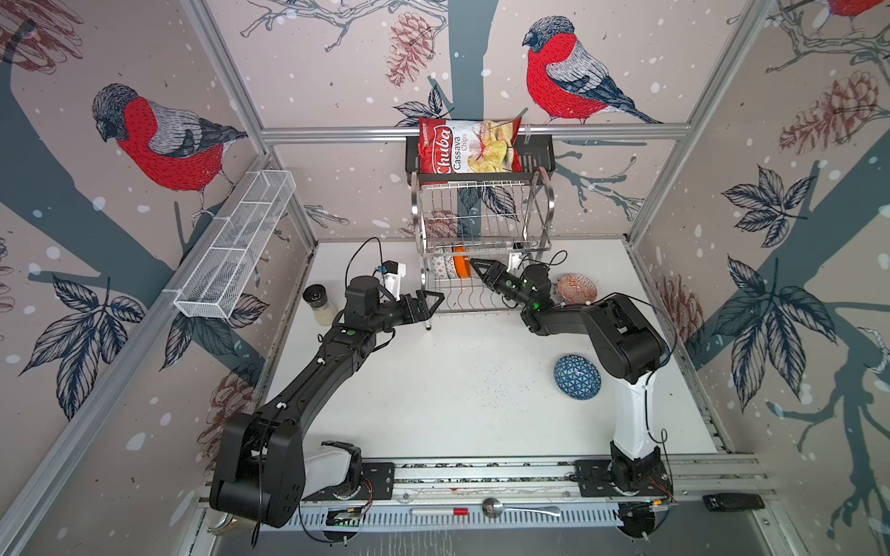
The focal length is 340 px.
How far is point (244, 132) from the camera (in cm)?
92.6
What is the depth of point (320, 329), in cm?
101.3
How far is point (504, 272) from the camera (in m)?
0.880
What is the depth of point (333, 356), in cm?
56.1
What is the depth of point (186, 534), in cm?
69.2
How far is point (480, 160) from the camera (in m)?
0.912
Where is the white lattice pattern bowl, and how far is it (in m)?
(450, 265), 1.005 m
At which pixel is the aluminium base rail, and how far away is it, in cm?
(418, 493), 72.9 cm
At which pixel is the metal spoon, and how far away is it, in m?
(492, 508), 0.690 m
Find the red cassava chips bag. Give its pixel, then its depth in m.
(446, 147), 0.910 m
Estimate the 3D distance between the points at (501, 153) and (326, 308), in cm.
66.1
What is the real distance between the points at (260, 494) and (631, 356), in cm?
55.7
